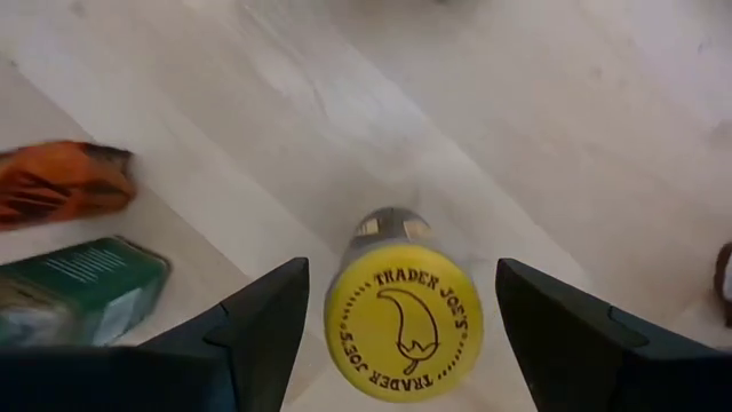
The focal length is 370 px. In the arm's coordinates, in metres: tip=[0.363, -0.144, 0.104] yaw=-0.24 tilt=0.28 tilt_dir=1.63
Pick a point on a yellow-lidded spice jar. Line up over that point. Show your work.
Yellow-lidded spice jar: pixel (403, 321)
Spot straight below the gripper: (403, 269)
Offset right in the image ≈ 0.000 m
Offset up in the image ≈ -0.013 m
Image right, in the arm's axes = (cos(yaw), sin(yaw)) = (cos(-0.24), sin(-0.24)) = (0.971, -0.238)
Image up, in the arm's axes = (-sin(yaw), cos(yaw)) = (0.238, 0.971)
Move = offset right × image right + offset up × image up = 0.000 × (0.971, -0.238) + (-0.013) × (0.238, 0.971) = (-0.003, -0.013) m
Goal = tip + move = (0.363, -0.144) + (-0.003, -0.013) = (0.360, -0.157) m
Distance to move = √((-0.003)² + (-0.013)²) = 0.013 m
Lined up before moving (within 0.02 m)? 0.013 < 0.02, so yes
